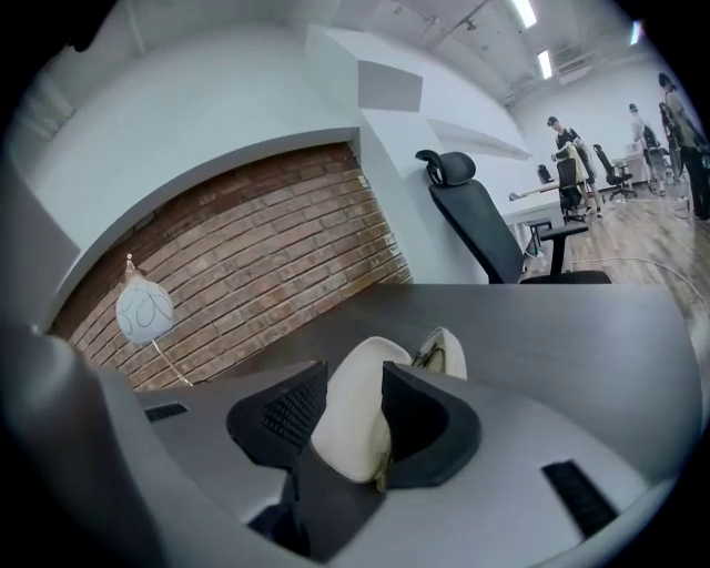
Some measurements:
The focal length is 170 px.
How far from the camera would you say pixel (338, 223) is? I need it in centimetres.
About 69.1 cm.
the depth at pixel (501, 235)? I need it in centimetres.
About 54.9 cm.
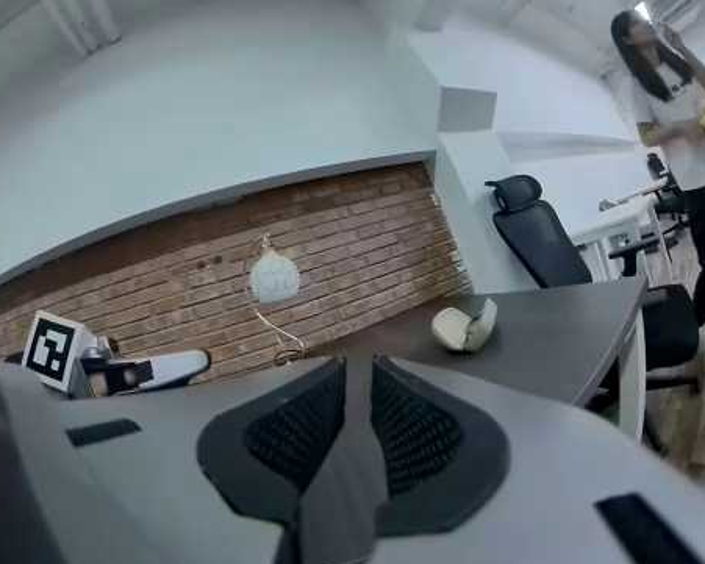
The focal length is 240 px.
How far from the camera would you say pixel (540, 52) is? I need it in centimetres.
About 162.5 cm.
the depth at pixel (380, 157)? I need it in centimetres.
About 93.6 cm.
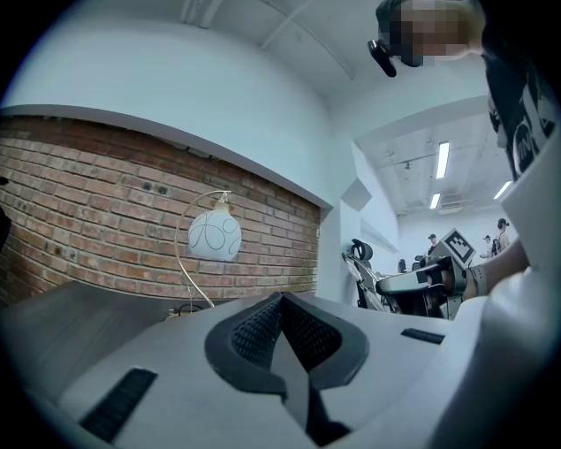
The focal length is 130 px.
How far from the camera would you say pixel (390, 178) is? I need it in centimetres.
About 273.4 cm.
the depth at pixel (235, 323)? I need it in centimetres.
About 6.2 cm.
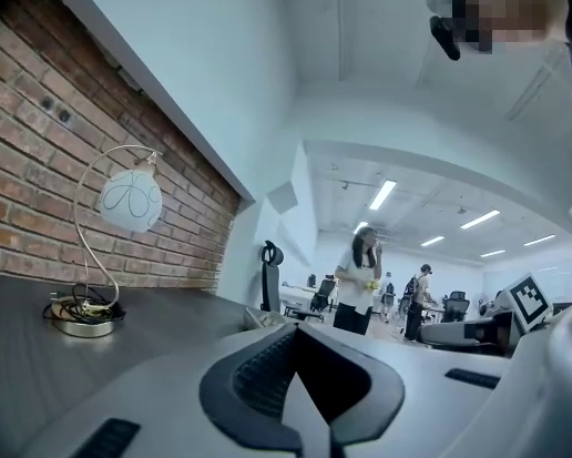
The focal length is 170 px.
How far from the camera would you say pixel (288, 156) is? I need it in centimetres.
About 128.8 cm.
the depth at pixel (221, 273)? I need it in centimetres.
About 111.5 cm.
